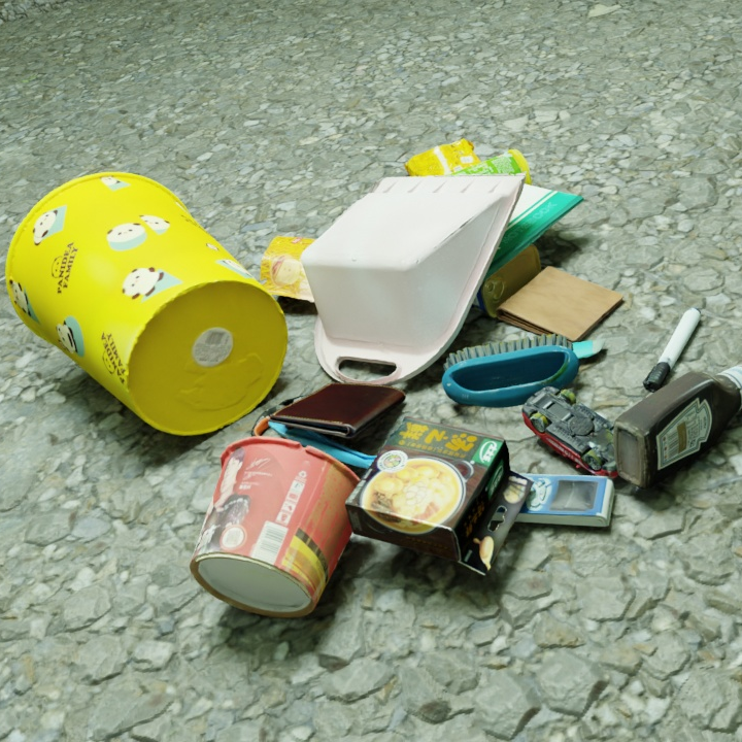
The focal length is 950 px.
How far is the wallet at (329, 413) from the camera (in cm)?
97.0
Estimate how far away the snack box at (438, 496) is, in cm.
81.6
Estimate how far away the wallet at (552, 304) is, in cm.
109.1
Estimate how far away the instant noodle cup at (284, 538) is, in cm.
81.2
